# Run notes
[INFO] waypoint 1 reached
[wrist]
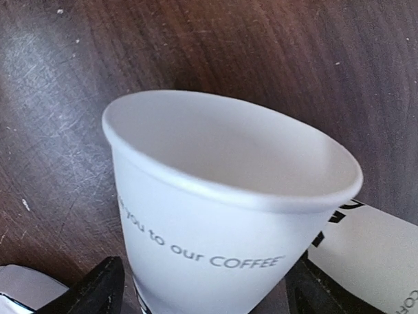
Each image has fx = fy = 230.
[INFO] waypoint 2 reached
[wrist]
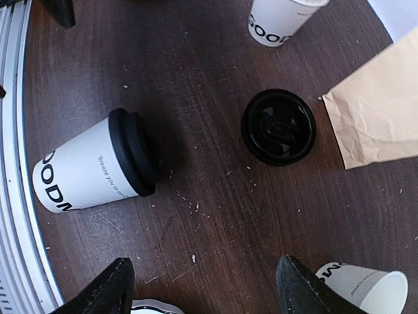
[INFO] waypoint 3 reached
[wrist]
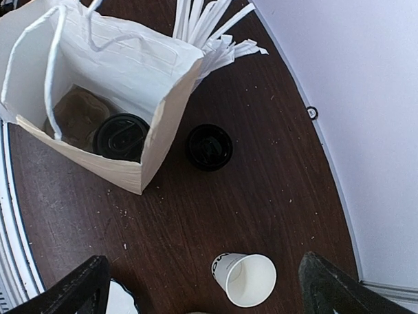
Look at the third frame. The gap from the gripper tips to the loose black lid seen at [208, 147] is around thirty-six centimetres.
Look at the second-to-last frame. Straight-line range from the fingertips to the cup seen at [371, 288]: nineteen centimetres.
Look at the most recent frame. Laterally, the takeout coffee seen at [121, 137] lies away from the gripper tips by eleven centimetres left.
